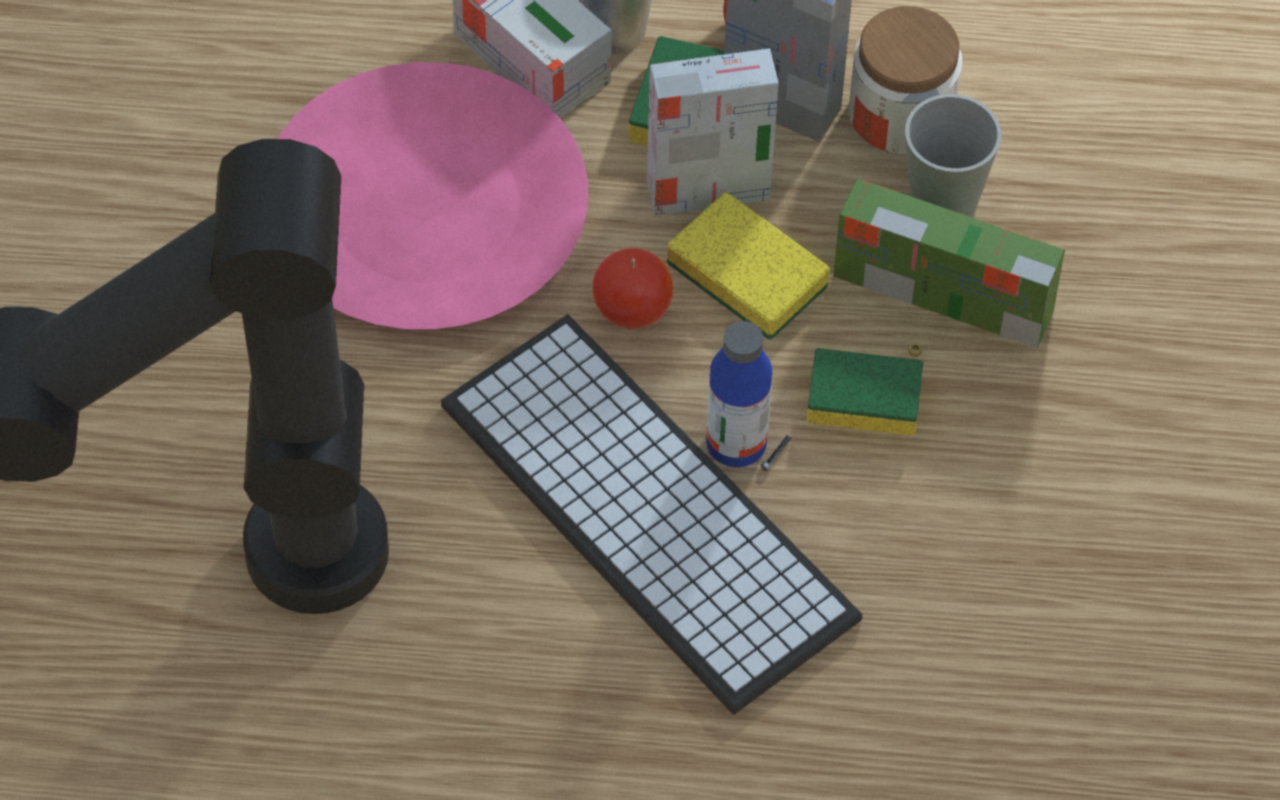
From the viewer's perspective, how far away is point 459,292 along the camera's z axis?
316.7 cm

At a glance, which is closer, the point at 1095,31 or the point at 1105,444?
the point at 1105,444

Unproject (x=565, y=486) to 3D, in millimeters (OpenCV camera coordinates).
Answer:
(-58, 68, 3061)

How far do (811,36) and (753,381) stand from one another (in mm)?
323

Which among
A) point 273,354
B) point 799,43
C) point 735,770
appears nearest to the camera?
point 273,354

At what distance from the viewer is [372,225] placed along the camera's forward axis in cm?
320.8

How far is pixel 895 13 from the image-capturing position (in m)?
3.215

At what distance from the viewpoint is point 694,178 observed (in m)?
3.185

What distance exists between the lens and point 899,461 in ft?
10.163

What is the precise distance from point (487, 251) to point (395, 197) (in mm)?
93

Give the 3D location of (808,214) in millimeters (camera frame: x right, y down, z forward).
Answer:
(139, -153, 3224)

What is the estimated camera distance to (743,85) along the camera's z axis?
10.152ft

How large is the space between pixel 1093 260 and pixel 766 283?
0.274 meters

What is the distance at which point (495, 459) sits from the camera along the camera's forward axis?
10.113ft

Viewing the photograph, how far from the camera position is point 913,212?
10.231 ft

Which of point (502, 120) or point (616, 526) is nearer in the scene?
point (616, 526)

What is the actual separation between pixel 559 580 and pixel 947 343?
381 mm

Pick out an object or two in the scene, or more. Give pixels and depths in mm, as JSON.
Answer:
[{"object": "cup", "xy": [951, 151], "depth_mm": 3216}, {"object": "sponge", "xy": [865, 391], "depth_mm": 3100}]
